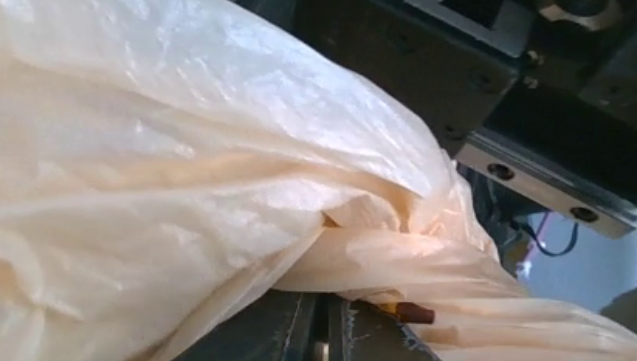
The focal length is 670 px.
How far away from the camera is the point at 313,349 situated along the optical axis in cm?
10.5

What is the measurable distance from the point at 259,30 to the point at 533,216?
22.93 inches

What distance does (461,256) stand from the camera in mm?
110

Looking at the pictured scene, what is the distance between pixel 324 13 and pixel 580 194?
0.219 ft

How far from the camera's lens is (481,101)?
11.3 cm

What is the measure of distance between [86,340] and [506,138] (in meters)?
0.086

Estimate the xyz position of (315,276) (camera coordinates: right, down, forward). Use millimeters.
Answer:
(0, 15, 109)

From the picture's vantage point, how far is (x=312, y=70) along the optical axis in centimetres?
10.1

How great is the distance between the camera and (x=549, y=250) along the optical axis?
26.65 inches

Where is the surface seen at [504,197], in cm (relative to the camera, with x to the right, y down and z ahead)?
(16.3, 1.5, 57.3)

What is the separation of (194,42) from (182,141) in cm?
1.5

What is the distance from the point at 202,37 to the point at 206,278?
3.6cm

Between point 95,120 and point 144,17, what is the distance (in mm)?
18

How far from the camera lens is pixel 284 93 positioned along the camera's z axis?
0.099 meters

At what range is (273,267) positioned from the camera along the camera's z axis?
106 mm

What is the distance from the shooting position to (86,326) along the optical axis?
107 mm

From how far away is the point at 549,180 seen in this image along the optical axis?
13.6 centimetres

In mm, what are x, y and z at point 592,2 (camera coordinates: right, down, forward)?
(43, -28, 99)
